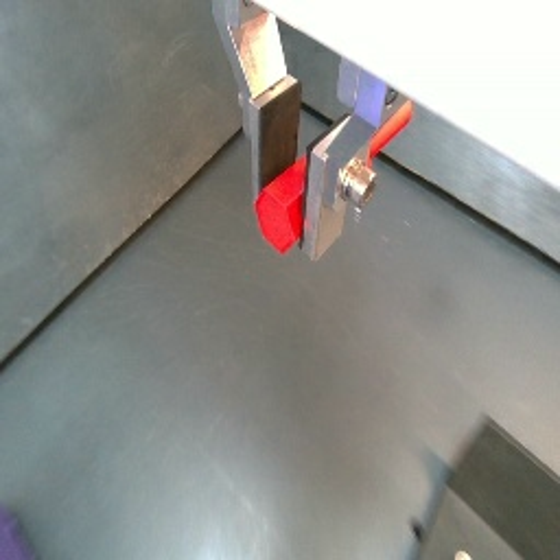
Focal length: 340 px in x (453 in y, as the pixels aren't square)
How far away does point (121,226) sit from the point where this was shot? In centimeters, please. 28.9 cm, roughly.
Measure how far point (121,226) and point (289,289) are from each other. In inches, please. Close to 5.8 in.
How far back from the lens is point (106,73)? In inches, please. It's 10.9 in away.
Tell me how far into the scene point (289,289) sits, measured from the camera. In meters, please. I'd say 0.276 m.
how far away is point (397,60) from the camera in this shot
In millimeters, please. That's 70 mm.
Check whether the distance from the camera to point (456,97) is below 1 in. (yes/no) No
